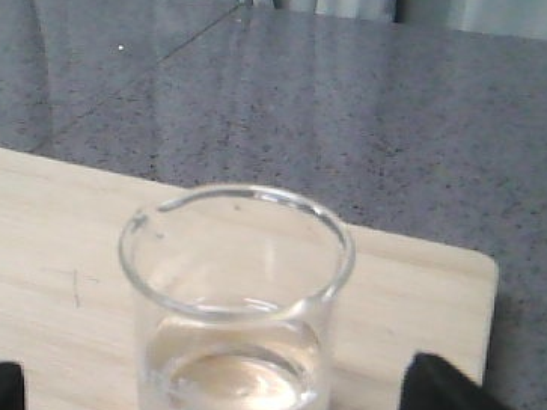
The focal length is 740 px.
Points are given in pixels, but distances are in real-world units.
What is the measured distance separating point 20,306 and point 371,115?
0.245 metres

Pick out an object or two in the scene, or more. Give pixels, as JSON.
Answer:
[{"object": "small clear glass beaker", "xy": [237, 353]}]

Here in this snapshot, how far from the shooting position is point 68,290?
0.760ft

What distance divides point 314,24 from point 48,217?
33.7 cm

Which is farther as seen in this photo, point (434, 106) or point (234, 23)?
point (234, 23)

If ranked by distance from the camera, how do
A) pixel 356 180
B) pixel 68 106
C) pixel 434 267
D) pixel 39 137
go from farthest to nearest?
pixel 68 106 → pixel 39 137 → pixel 356 180 → pixel 434 267

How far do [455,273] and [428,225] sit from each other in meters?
0.065

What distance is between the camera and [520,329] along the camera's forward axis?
0.256 m

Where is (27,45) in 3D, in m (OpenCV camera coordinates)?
(-0.167, -0.108, 0.492)

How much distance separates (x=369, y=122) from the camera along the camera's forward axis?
1.321 ft

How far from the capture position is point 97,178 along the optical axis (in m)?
0.296

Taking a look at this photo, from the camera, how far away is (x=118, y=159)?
35.3cm

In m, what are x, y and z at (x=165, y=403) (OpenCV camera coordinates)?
(-0.023, 0.042, 0.153)

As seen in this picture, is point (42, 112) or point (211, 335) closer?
point (211, 335)

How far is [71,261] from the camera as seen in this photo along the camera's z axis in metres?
0.246

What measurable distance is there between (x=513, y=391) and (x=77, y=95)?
0.291 meters

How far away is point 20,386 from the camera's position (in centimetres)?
10.5

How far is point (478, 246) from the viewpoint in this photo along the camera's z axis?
30.1 cm
